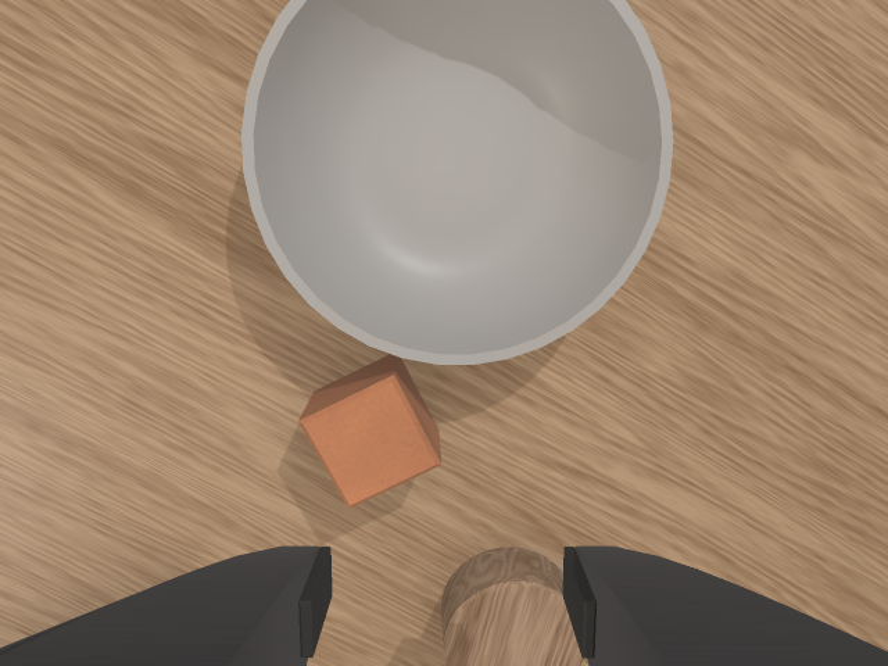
lateral/vertical alignment correction for the bowl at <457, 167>
Answer in a sentence. -> Shift it 0.3 cm right and 8.8 cm up.
lateral/vertical alignment correction for the cube
Answer in a sentence. -> Shift it 2.1 cm left and 1.4 cm up.
lateral/vertical alignment correction for the cylinder
Answer in a sentence. -> Shift it 1.9 cm right and 5.0 cm down.
lateral/vertical alignment correction for the spot at <752, 144>
Answer in a sentence. -> Shift it 9.4 cm right and 9.6 cm up.
lateral/vertical alignment correction for the spot at <679, 369>
Answer in a sentence. -> Shift it 7.7 cm right and 2.4 cm up.
